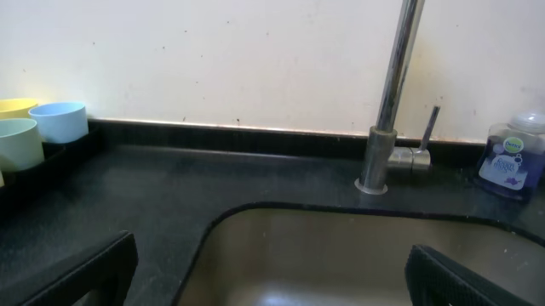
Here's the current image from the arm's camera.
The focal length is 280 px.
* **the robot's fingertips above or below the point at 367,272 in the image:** above
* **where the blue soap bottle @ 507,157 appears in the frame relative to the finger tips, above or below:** above
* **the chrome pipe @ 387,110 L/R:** right
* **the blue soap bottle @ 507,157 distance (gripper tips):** 0.416 m
